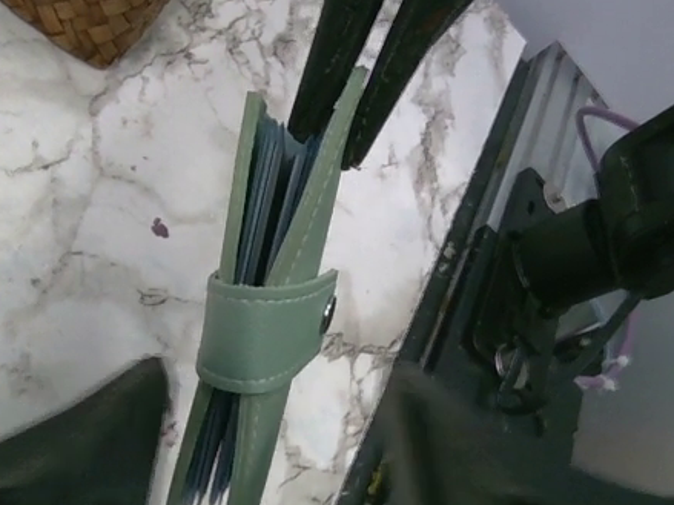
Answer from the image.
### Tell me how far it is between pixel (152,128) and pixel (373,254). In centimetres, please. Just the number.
14.1

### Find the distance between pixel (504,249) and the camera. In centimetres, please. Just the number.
42.6

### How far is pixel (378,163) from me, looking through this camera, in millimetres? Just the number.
385

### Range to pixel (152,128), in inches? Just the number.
11.2

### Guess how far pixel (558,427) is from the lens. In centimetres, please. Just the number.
39.8

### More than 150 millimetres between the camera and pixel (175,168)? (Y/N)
Y

